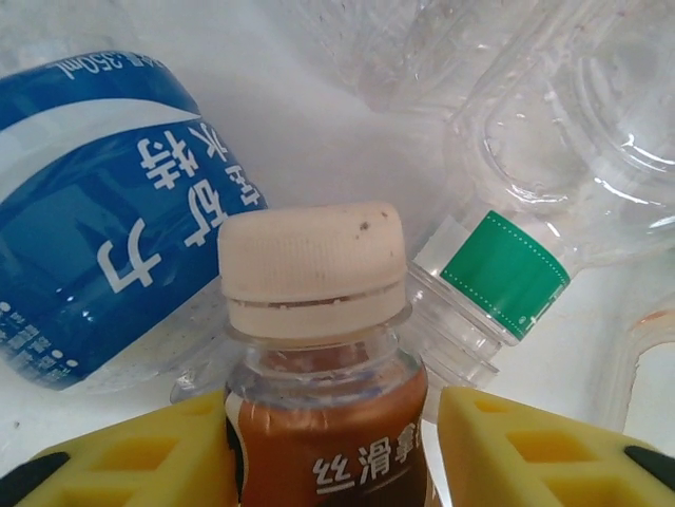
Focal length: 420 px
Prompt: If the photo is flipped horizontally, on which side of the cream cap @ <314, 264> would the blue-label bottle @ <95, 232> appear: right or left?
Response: right

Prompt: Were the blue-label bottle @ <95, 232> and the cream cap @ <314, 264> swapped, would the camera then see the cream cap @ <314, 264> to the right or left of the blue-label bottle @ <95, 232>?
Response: left

